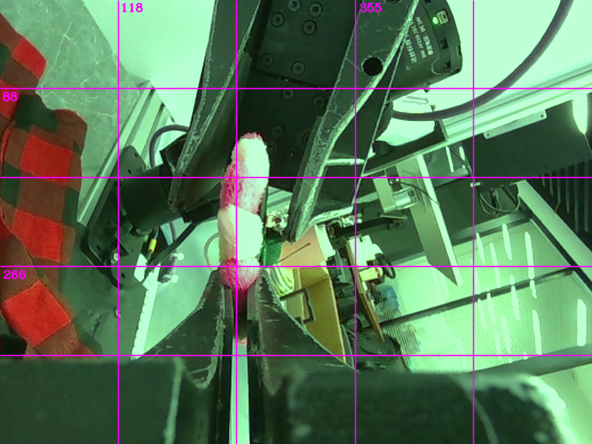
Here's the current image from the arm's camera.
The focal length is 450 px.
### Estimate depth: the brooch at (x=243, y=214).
12.5 cm

